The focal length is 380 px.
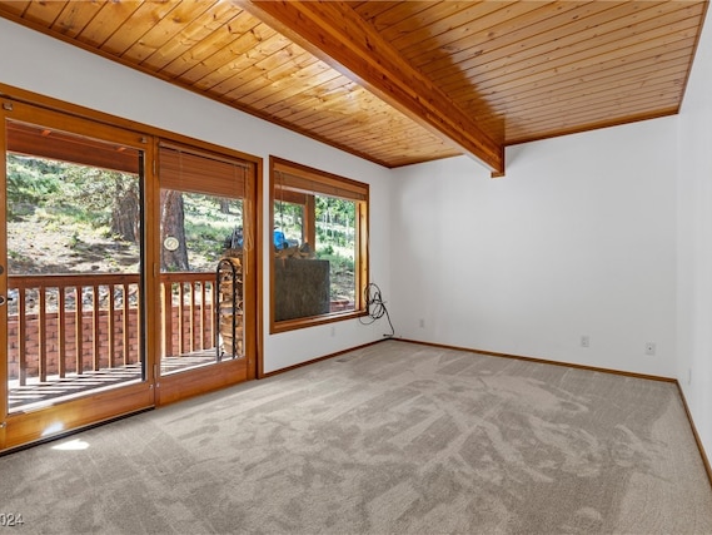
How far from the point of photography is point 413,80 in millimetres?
2707

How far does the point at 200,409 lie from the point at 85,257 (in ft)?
4.46

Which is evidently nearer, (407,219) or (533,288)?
(533,288)

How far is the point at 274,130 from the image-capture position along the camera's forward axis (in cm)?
373

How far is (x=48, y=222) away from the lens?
7.92 ft

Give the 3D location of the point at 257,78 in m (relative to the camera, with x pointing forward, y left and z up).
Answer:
(2.83, 0.74, 1.42)

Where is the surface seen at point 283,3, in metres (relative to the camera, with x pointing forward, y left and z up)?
(1.74, 0.33, 1.22)

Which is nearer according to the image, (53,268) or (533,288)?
(53,268)

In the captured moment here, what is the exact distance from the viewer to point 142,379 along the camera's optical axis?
2779 mm

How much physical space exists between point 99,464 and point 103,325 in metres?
1.68

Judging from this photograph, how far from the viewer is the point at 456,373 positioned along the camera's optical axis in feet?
12.2

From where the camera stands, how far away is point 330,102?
10.7 ft

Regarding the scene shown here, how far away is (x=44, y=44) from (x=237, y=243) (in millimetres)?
1851

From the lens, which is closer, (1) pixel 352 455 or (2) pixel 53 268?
(1) pixel 352 455

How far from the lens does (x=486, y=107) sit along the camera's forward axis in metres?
3.40

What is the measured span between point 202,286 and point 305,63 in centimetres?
258

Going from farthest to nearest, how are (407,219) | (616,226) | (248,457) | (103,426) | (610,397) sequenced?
(407,219)
(616,226)
(610,397)
(103,426)
(248,457)

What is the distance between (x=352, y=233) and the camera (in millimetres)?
5172

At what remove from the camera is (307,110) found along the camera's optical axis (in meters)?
3.46

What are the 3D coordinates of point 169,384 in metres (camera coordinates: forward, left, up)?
(2.92, 1.45, -0.90)

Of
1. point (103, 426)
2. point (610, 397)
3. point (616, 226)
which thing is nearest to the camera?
point (103, 426)

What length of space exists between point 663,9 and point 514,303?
114 inches

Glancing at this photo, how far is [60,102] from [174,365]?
206 centimetres
